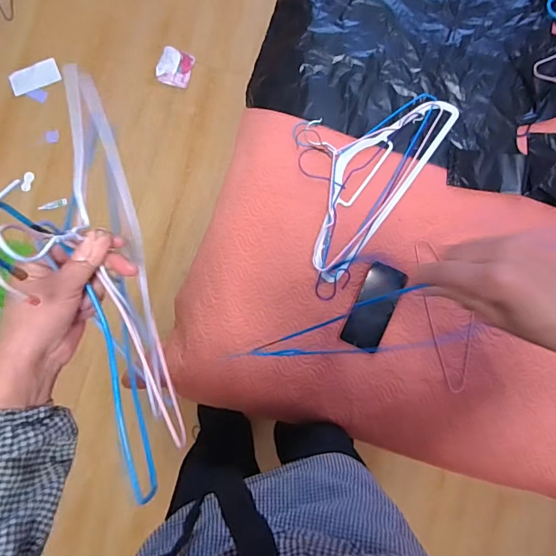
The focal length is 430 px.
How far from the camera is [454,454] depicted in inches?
32.00

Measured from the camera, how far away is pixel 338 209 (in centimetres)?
78.9

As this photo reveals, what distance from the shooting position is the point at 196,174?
1.297 meters

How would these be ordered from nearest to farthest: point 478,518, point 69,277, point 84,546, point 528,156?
point 69,277
point 528,156
point 478,518
point 84,546

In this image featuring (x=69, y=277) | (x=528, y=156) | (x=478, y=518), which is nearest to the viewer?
(x=69, y=277)

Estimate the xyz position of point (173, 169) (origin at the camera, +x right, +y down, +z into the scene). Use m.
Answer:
(-0.314, -0.343, 1.308)

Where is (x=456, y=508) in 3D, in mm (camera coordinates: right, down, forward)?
(516, 640, 1285)

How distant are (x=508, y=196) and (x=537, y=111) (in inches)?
7.55

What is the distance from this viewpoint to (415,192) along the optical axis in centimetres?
78.4

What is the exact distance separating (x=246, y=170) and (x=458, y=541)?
3.855 feet

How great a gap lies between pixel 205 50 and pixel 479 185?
3.282ft

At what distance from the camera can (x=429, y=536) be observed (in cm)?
128.8

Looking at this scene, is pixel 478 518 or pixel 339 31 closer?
pixel 339 31

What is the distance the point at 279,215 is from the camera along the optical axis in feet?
2.650

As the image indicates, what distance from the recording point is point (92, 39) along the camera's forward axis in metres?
1.318

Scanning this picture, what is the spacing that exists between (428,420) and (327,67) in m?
0.693

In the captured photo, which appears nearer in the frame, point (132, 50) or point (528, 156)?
point (528, 156)

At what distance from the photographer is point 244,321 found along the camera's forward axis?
2.719 ft

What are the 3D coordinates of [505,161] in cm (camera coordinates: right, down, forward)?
(44.6, -23.1, 77.5)

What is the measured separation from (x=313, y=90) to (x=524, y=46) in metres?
0.432

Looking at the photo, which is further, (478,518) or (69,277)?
(478,518)

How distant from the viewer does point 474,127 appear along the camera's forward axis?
2.553 feet

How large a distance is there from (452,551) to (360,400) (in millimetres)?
755
